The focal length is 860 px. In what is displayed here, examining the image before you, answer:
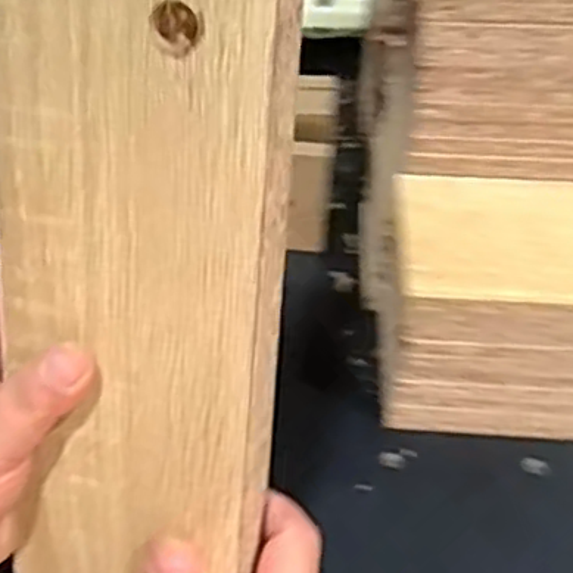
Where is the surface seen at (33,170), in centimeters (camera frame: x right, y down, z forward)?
(-8.2, -3.8, 27.1)

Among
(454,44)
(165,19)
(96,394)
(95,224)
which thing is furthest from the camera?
(454,44)

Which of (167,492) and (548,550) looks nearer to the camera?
(167,492)

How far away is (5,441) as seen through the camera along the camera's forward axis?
292mm

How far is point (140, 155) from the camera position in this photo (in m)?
0.259

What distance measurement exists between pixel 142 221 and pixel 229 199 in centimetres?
3.0

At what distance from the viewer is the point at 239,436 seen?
0.297 metres

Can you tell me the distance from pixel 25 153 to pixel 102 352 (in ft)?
0.238

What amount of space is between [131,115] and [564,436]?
0.368 m

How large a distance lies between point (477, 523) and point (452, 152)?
0.209 meters

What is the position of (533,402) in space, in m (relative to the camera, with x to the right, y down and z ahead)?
(0.141, 0.066, 0.508)

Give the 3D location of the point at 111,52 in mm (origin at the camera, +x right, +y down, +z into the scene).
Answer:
(-52, -70, 249)

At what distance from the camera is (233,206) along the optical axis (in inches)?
10.26

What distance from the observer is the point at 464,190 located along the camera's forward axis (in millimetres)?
496

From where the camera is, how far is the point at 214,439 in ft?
0.981

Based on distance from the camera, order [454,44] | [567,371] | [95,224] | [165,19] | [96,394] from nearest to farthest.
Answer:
[165,19], [95,224], [96,394], [454,44], [567,371]

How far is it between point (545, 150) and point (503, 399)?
0.144 m

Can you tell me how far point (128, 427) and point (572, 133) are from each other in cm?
30.7

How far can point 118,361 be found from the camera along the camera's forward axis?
0.295 meters

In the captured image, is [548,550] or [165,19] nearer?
[165,19]

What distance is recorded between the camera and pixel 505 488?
20.19 inches

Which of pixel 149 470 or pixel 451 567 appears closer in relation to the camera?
pixel 149 470

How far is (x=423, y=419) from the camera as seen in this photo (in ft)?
1.715
